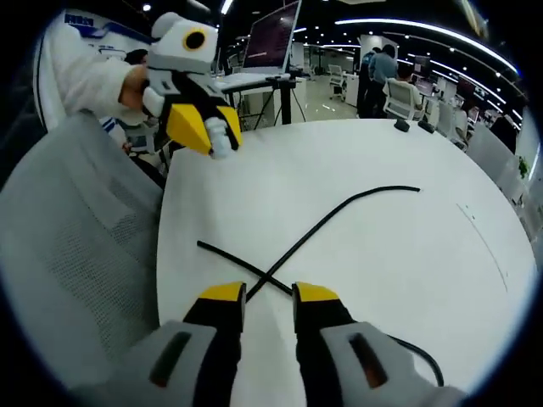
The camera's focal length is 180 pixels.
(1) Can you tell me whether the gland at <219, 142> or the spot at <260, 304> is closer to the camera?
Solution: the gland at <219, 142>
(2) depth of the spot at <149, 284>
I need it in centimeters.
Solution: 18.5 centimetres
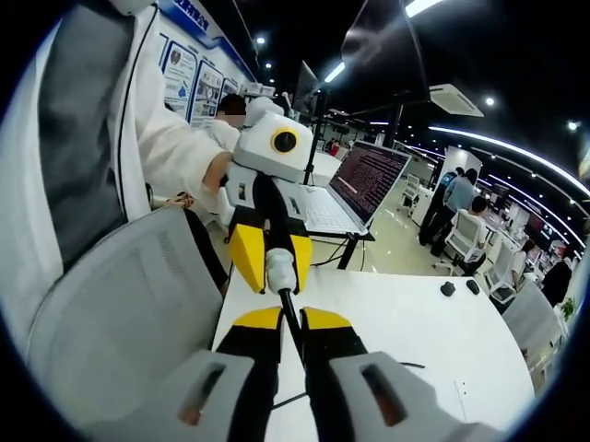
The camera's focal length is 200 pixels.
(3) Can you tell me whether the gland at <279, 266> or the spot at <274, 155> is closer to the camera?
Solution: the gland at <279, 266>
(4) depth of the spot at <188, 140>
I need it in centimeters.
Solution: 25.0 centimetres
